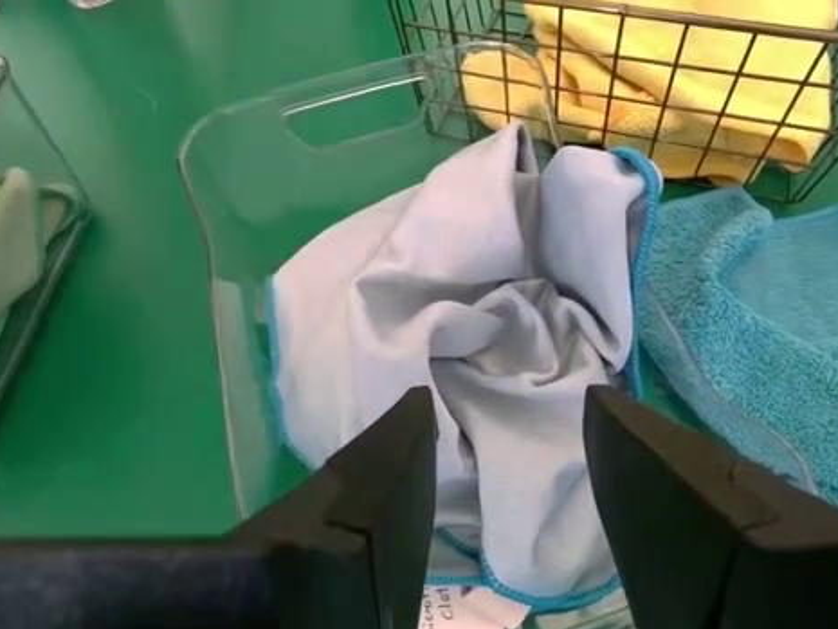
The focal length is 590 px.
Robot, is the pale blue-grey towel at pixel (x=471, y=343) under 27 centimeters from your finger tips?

Yes.

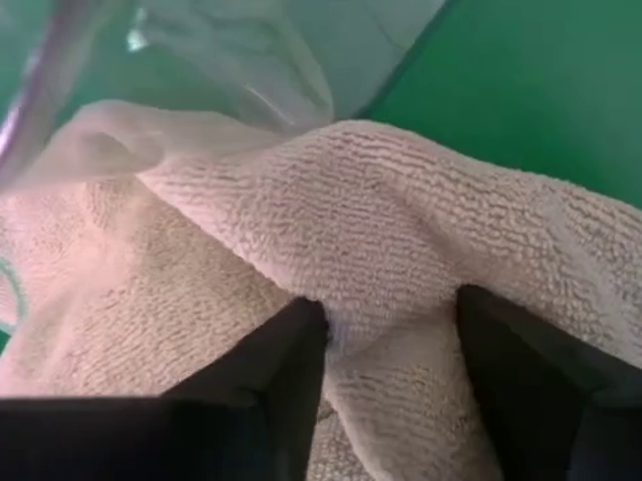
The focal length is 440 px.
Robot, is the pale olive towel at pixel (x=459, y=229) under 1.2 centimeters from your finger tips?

No.

